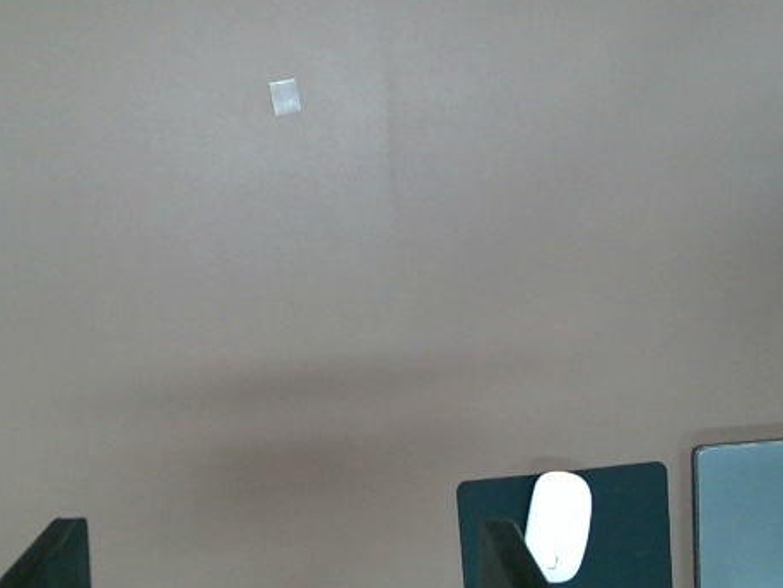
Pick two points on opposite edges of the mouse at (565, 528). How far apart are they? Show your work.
Real size ≈ 6.3 cm
Edge pixels: (527, 520), (589, 533)
Size in the image = √((589 - 527)² + (533 - 520)²) = 63 px
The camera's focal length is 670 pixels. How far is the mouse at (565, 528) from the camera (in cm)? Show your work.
Depth = focal length × real size / size in the image = 670 × 6.3 / 63 = 67.0 cm
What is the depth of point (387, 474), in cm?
64.6
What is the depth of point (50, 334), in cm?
63.2
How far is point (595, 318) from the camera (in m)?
0.63
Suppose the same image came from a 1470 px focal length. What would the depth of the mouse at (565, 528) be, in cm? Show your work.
Depth = focal length × real size / size in the image = 1470 × 6.3 / 63 = 147.0 cm
